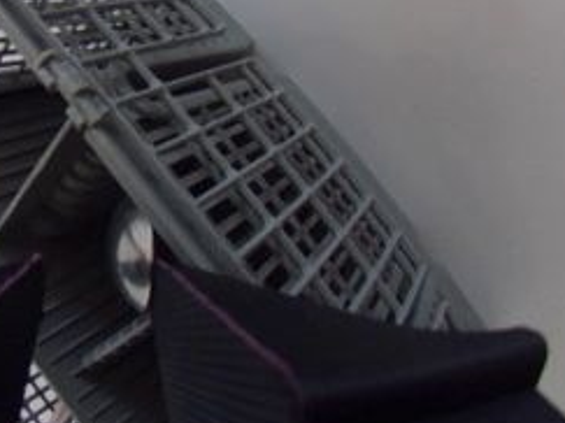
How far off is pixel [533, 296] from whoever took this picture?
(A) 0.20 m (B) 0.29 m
A
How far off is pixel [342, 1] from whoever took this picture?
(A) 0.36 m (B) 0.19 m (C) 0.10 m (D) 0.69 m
B
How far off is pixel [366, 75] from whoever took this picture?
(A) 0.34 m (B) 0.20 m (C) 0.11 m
B
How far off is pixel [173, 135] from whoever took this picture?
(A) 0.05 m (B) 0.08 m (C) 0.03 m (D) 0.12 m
D
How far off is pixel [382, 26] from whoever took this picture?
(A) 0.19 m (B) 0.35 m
A
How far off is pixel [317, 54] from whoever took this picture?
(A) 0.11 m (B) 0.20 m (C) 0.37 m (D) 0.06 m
B
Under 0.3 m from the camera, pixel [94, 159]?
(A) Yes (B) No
A
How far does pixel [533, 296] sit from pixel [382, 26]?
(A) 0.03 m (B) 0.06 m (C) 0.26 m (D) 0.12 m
D
